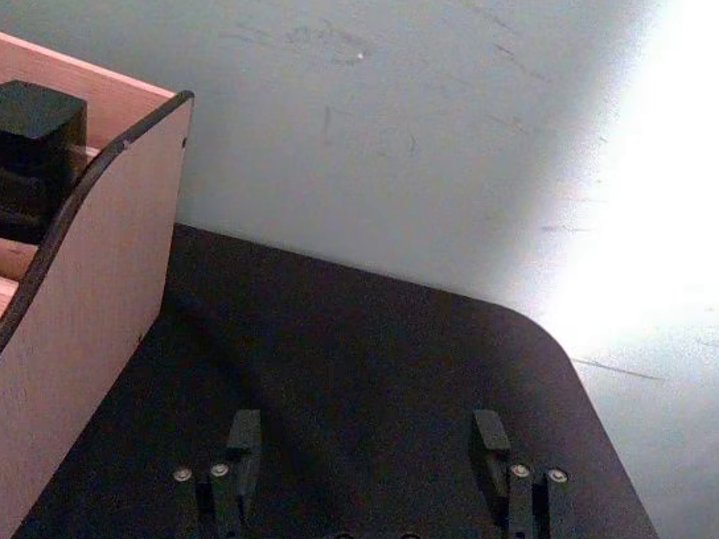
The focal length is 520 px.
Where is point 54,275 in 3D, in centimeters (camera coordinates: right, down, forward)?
(-9.4, 0.2, 15.6)

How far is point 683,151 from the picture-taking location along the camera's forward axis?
36.9cm

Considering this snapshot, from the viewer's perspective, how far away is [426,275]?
429 mm

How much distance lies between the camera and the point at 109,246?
0.192 metres

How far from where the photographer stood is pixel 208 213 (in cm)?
39.0

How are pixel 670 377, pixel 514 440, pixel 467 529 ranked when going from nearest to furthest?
pixel 467 529, pixel 514 440, pixel 670 377

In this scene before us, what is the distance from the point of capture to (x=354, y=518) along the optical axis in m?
0.252

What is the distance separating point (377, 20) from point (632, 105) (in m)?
0.179

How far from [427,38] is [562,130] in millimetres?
114

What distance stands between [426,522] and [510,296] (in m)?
0.230

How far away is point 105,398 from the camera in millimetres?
249

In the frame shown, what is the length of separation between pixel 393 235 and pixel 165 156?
214mm

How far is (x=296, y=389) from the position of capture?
0.296m

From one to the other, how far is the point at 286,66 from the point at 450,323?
21.8cm

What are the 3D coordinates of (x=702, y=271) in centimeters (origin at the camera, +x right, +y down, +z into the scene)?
(28.2, 0.2, 43.5)

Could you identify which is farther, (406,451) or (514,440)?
(514,440)

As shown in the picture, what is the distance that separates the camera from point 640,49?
12.87 inches

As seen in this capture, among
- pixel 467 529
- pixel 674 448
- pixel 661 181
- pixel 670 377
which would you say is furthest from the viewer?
pixel 674 448

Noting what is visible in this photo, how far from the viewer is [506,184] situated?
0.381 m

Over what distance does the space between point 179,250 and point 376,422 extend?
17.7cm

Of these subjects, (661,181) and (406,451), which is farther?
(661,181)

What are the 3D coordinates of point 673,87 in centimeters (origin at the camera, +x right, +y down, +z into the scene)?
(20.5, -11.9, 34.2)

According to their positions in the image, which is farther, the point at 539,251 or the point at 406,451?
the point at 539,251
